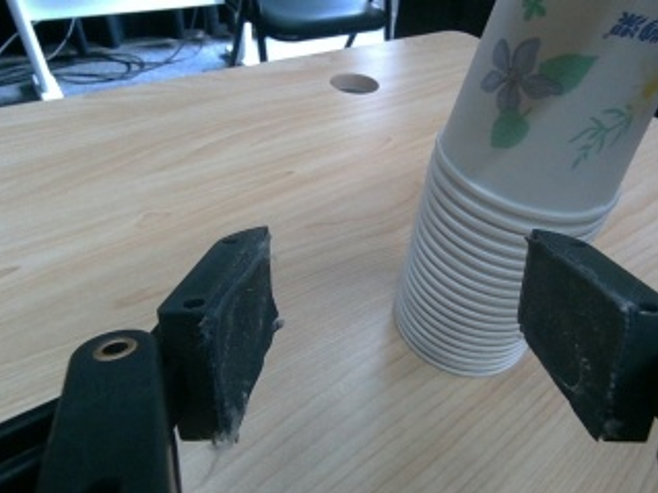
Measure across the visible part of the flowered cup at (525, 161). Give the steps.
Actual size ≈ 6.5 cm
Edge pixels: (447, 126), (614, 202)
Size in pixels = √((614 − 447)² + (202 − 126)²) = 183 px
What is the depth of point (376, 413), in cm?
19.9
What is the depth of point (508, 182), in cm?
15.0
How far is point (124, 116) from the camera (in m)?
0.364
